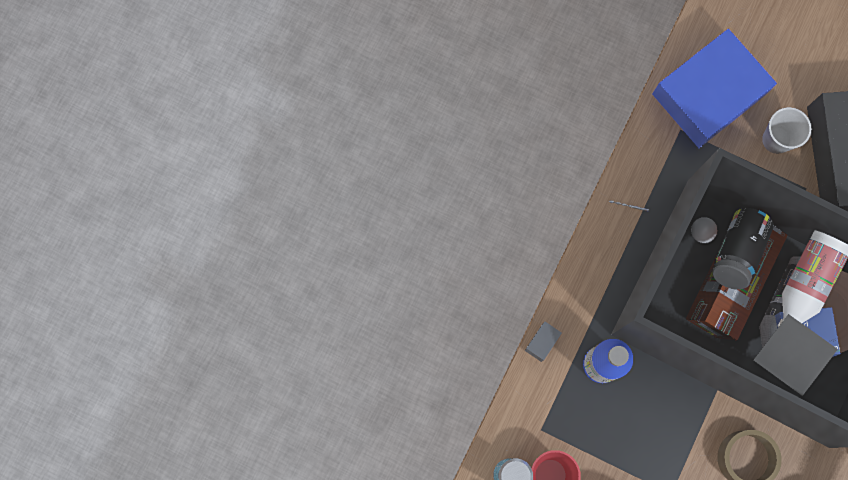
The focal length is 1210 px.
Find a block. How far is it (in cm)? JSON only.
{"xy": [543, 341], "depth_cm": 197.9}
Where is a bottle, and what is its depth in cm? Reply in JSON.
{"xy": [608, 361], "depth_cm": 186.2}
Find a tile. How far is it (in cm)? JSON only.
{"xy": [795, 354], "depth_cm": 185.4}
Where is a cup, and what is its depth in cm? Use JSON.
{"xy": [786, 131], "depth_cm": 208.1}
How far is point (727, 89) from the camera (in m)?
2.032
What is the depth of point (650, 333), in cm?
183.8
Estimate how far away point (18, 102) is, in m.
2.938
